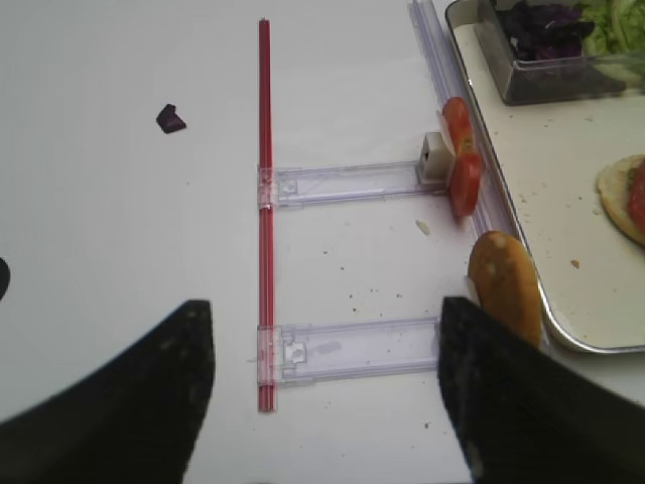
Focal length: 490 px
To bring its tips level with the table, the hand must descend 8.3 in.
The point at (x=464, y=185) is 1.9 in above the table.
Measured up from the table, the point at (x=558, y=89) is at 0.7 in.
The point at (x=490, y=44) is 0.7 in above the table.
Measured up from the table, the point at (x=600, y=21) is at 0.8 in.
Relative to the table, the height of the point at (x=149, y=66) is 0.0 in.
